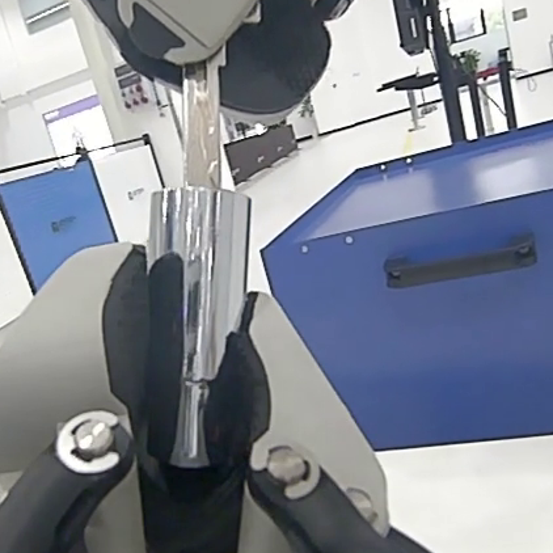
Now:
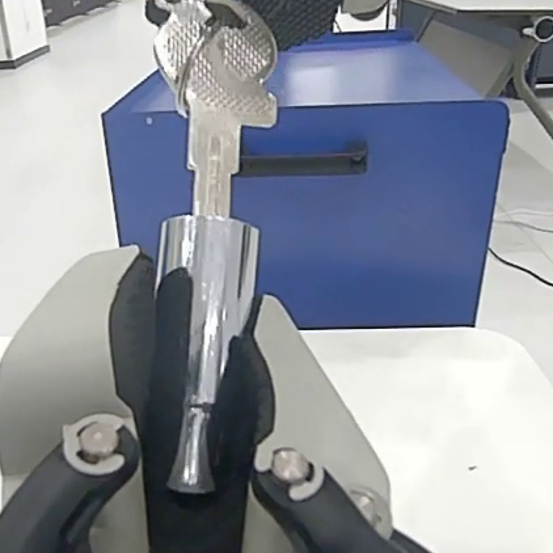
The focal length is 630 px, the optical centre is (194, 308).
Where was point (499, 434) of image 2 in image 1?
out of view
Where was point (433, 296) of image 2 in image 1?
out of view
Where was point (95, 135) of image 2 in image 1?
hidden
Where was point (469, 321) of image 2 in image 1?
out of view
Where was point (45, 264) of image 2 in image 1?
hidden
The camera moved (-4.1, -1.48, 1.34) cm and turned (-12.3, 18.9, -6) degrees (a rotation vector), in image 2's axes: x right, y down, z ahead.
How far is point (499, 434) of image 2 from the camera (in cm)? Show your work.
Same point in image 1: out of view, so can't triangulate
Estimated depth ≈ 50.0 cm
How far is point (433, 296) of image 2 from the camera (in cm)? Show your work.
Same point in image 1: out of view, so can't triangulate
Estimated depth ≈ 68.9 cm
